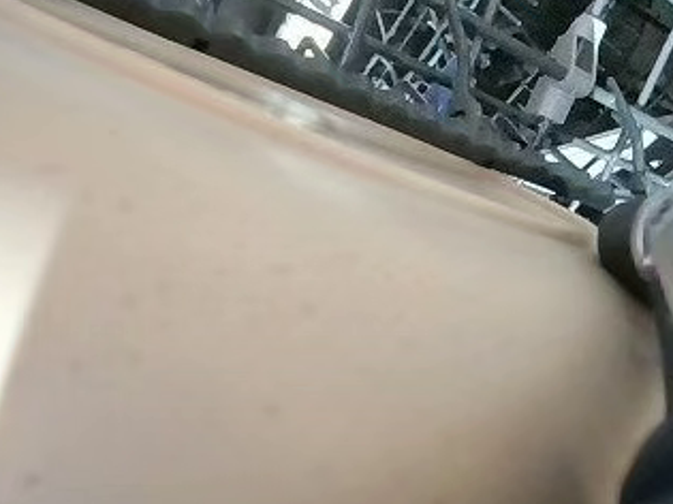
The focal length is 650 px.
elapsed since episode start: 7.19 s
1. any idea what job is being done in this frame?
can't tell from this view
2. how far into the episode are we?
7.19 s
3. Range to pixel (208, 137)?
Somewhere near 3.2 inches.
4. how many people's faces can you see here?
none
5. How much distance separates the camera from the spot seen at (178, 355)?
I'd estimate 2.7 inches.
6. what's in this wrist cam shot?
A blurry, tilted view of a smooth beige surface filling most of the frame, with a dark edge and a tangle of grey and black bars or frames behind it at the top, and a dark rounded part at the right edge.
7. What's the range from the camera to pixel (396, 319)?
Approximately 2.9 inches.
